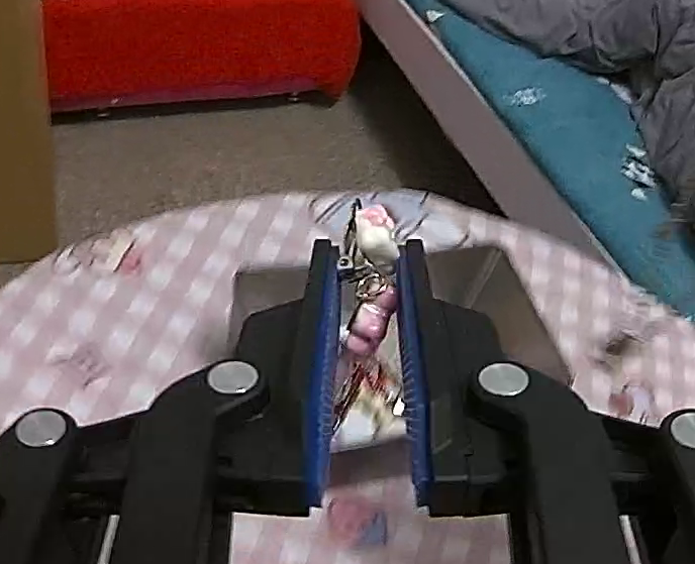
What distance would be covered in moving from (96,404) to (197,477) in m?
0.252

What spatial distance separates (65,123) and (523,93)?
104.8 cm

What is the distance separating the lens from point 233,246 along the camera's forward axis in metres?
0.373

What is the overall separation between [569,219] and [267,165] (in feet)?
2.463

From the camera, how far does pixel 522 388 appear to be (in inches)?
3.25

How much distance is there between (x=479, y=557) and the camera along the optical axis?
28.6 centimetres

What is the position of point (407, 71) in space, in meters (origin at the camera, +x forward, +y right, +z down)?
(1.308, 0.133, -0.461)

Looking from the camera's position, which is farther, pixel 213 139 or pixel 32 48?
pixel 213 139

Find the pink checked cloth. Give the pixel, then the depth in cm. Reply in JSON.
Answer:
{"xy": [11, 390], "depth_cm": 28.4}

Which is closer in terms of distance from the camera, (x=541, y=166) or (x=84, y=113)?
(x=541, y=166)

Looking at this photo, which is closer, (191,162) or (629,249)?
(629,249)

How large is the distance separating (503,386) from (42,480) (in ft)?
0.198

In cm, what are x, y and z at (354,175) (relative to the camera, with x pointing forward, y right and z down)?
(147.9, 1.6, -25.6)

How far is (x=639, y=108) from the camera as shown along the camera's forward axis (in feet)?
3.592

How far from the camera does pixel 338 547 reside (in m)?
0.279

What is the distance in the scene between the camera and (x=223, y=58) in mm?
1335

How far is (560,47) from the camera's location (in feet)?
3.724

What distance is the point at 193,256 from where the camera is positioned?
1.186 ft

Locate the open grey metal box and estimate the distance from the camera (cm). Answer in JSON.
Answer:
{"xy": [501, 290], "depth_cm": 33.2}

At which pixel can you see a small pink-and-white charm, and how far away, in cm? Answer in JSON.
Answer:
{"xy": [372, 290], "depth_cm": 12.9}
